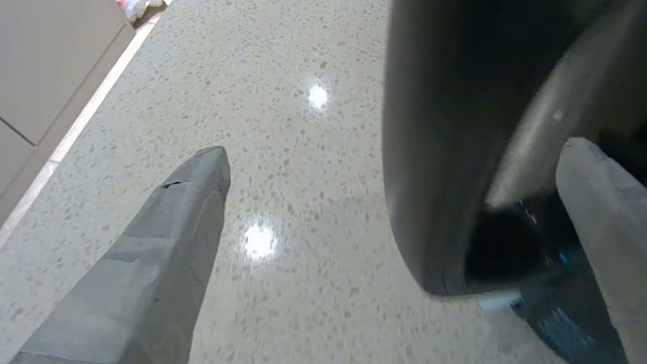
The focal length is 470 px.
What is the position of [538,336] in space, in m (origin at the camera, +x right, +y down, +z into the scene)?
(0.101, 0.073, 0.214)

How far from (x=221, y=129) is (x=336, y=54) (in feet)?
0.306

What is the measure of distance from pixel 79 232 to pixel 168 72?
0.128 m

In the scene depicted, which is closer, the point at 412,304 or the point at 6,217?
the point at 412,304

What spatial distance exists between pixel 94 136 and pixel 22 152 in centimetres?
123.6

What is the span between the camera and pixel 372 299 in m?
0.237

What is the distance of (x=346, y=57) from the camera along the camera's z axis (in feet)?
1.058

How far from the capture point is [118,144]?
1.053 feet

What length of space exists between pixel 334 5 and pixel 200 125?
13.4 cm

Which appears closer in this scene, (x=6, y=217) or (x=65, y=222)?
(x=65, y=222)

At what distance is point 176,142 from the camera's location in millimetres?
313

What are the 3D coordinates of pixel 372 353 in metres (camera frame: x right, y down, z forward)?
(0.024, 0.083, 0.225)

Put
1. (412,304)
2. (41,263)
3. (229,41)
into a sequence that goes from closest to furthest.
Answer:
1. (412,304)
2. (41,263)
3. (229,41)

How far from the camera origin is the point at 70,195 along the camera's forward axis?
1.006ft

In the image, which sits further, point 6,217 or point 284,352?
point 6,217

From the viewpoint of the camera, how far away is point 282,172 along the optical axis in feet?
0.937

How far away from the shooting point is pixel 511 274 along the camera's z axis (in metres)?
0.144

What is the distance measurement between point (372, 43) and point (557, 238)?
0.215 m

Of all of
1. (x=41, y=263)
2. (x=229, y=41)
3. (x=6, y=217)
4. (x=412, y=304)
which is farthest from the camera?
(x=6, y=217)

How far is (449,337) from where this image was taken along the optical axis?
0.221m

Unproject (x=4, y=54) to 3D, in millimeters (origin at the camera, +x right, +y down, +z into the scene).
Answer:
(-839, -337, 1281)

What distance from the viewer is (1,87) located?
1285mm

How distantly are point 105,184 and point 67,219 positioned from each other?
30 mm
